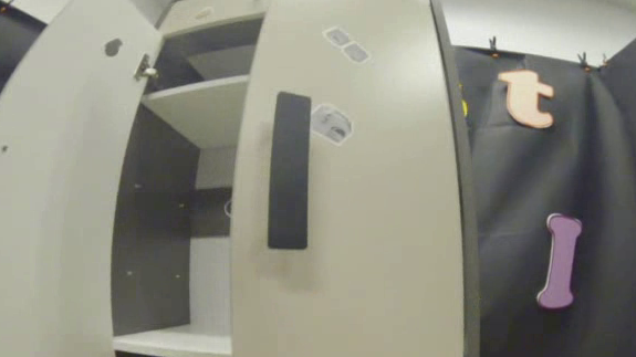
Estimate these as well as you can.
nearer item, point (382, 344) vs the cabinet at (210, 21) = point (382, 344)
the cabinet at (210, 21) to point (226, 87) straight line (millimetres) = 171
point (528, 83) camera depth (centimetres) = 100
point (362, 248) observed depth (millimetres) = 323
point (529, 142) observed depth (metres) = 0.91
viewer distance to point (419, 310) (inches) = 13
